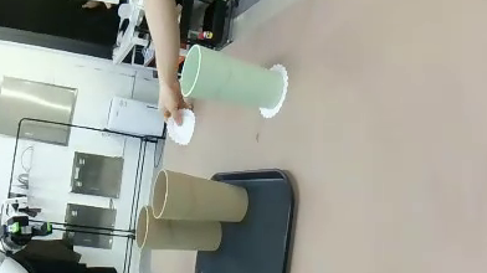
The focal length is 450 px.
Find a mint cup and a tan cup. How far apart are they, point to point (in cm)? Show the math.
Mint cup: pixel (213, 76), depth ≈ 67.6 cm
Tan cup: pixel (182, 195), depth ≈ 74.1 cm
Difference across the image ≈ 19.2 cm
Depth difference = 74.1 - 67.6 = 6.5 cm
Straight-line distance = √(difference across the image² + depth difference²) = √(19.2² + 6.5²) = 20.3 cm
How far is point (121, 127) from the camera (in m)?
4.61
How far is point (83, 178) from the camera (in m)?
4.55
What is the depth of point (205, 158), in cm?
102.8
